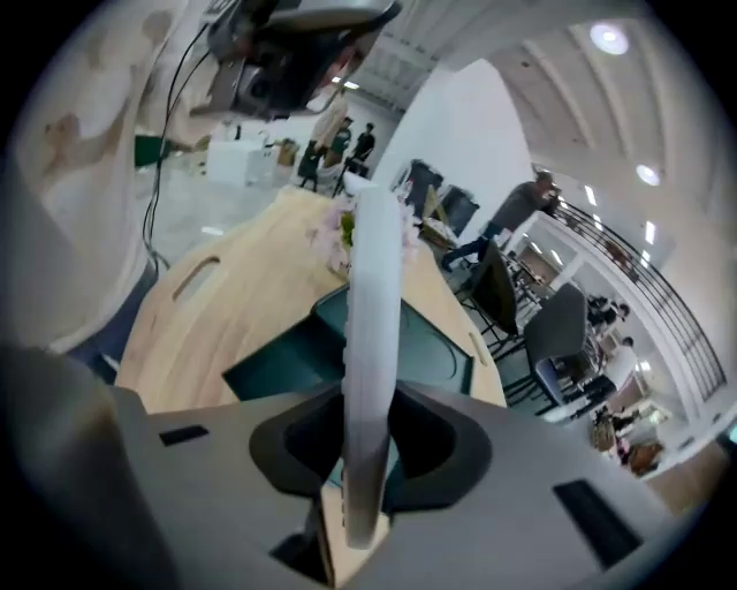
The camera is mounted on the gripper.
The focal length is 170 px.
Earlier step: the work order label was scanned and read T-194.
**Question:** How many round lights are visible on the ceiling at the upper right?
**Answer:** Two round lights

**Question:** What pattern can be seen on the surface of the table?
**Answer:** Light wood grain

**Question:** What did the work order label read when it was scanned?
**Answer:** The work order label read T-194.

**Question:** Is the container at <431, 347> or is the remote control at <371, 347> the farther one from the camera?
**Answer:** The container

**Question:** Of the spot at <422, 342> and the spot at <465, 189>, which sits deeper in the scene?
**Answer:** The spot at <465, 189>

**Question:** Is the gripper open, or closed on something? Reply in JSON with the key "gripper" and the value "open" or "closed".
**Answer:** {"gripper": "closed"}

